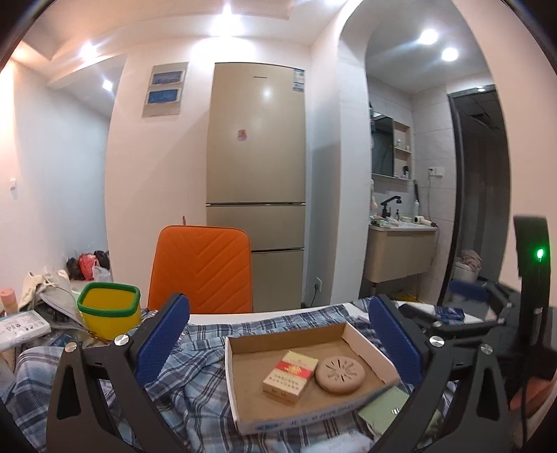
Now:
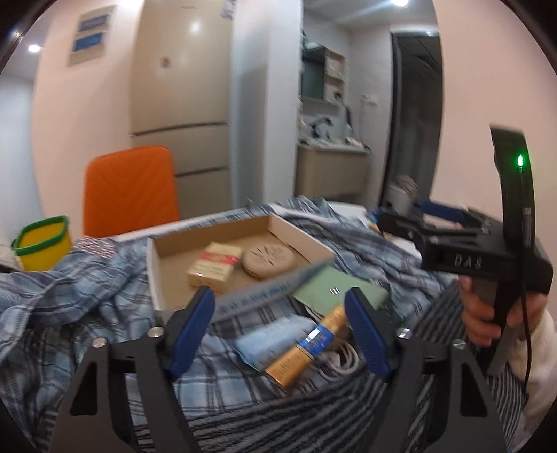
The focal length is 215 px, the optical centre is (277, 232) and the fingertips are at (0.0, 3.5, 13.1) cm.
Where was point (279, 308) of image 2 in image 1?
[343, 421]
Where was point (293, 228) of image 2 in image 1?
[368, 343]
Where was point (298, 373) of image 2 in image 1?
out of view
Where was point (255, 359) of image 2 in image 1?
out of view
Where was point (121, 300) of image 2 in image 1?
[192, 391]
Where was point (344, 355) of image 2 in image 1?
out of view
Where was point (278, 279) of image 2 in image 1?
[348, 398]
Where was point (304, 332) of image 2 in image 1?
[362, 449]
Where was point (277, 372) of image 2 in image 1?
out of view
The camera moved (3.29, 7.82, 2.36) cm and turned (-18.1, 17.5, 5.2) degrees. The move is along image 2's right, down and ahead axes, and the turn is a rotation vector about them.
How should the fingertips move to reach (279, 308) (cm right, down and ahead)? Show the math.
In image 1: (343, 421)
Lens distortion: too large to triangulate
Depth ~ 26.1 cm
Right of the camera ~ 0.2 cm
Down from the camera ~ 9.6 cm
Offset = (right, down, depth) - fingertips = (0.2, 9.6, 26.1) - (0.0, 3.5, 13.1) = (0.2, 6.1, 13.0) cm
Between the fingers? no
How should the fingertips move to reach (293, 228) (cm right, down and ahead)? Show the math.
In image 1: (368, 343)
Lens distortion: too large to triangulate
Depth ~ 37.3 cm
Right of the camera = (x - centre x) * depth / focal length = (293 - 277) * 37.3 / 215 = 2.8 cm
Down from the camera = (y - centre y) * depth / focal length = (228 - 232) * 37.3 / 215 = -0.7 cm
Offset = (right, down, depth) - fingertips = (2.8, -0.7, 37.3) - (0.0, 3.5, 13.1) = (2.8, -4.2, 24.2) cm
Between the fingers? no
